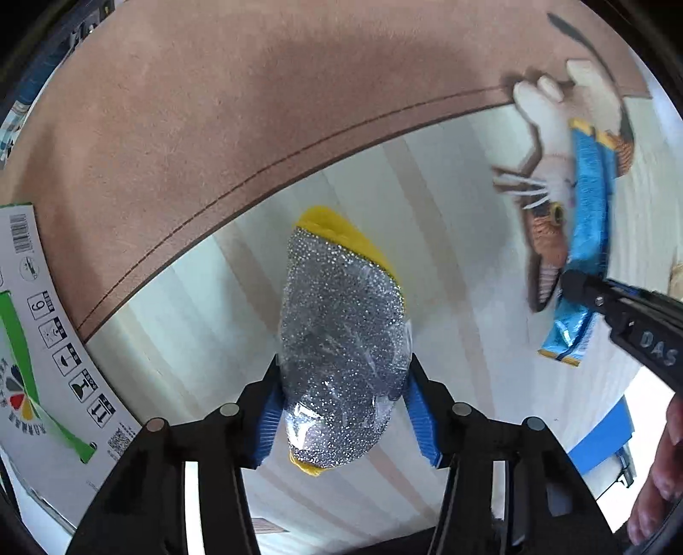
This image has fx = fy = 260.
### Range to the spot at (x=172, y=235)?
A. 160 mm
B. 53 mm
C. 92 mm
C

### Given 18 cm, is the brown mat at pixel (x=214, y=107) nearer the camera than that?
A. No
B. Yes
B

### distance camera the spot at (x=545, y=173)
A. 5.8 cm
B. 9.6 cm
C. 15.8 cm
B

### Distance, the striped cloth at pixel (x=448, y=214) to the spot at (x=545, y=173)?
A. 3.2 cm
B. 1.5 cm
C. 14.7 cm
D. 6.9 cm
D

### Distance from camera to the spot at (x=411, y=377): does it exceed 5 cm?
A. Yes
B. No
A

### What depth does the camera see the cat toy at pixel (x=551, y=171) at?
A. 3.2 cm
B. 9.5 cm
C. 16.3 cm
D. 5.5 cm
B

